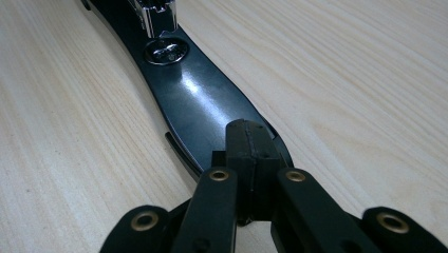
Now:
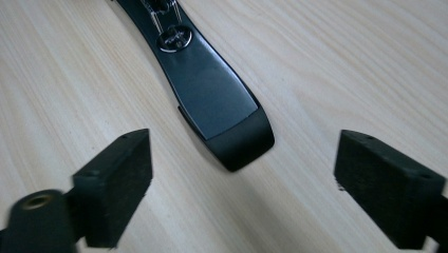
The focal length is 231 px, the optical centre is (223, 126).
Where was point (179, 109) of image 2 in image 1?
[167, 136]
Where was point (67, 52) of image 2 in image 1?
[17, 59]
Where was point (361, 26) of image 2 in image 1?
[369, 58]
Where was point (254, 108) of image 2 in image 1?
[268, 136]
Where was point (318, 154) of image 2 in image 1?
[350, 199]
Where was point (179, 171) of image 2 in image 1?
hidden
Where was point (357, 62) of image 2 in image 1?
[373, 93]
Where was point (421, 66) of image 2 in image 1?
[437, 100]
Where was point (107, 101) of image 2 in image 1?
[64, 123]
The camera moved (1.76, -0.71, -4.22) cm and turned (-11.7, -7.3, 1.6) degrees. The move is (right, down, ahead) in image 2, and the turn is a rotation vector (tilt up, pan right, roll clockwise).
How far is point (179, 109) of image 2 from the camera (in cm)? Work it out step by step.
Same point in image 1: (167, 136)
Lens distortion: small
With the camera's turn undone = (167, 136) rotated by (11.7, 7.3, -1.6) degrees = (197, 90)
Parallax in y = 90 - 109 = -19 px
Pixels from centre = 90 - 126 = -36 px
Depth = (focal length * move down - pixels from centre * move ahead) / parallax = (231 * (-0.71) - (-36) * (-4.22)) / (-19) = (-164.01 - 151.92) / (-19) = -315.93 / (-19) = 16.6 cm
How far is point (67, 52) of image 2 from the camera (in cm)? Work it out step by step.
Same point in image 1: (17, 59)
Lens distortion: small
With the camera's turn undone = (17, 59) rotated by (11.7, 7.3, -1.6) degrees = (49, 19)
Parallax in y = 19 - 52 = -33 px
Pixels from centre = 19 - 126 = -107 px
Depth = (focal length * move down - pixels from centre * move ahead) / parallax = (231 * (-0.71) - (-107) * (-4.22)) / (-33) = (-164.01 - 451.54) / (-33) = -615.55 / (-33) = 18.7 cm
